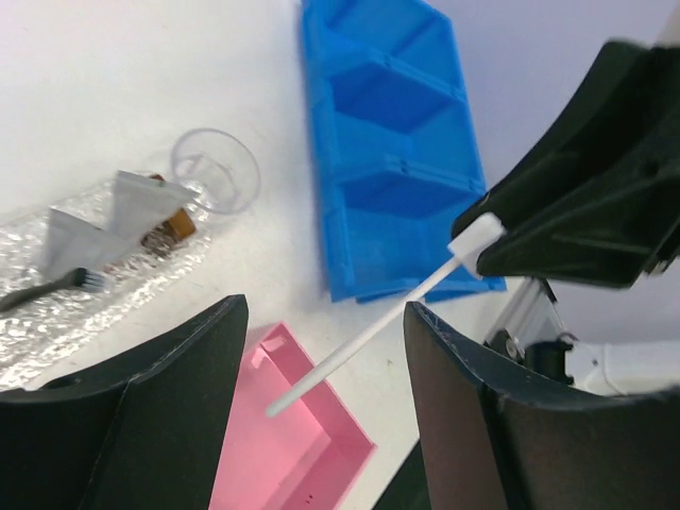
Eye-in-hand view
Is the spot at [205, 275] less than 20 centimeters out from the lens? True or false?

False.

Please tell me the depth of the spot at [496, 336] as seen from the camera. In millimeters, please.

719 millimeters.

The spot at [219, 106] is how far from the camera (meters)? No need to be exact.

0.50 meters.

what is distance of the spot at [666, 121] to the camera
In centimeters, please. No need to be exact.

17 centimeters.

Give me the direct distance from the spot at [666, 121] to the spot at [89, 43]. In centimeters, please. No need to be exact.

50 centimeters.

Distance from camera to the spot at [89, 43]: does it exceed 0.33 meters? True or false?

True.

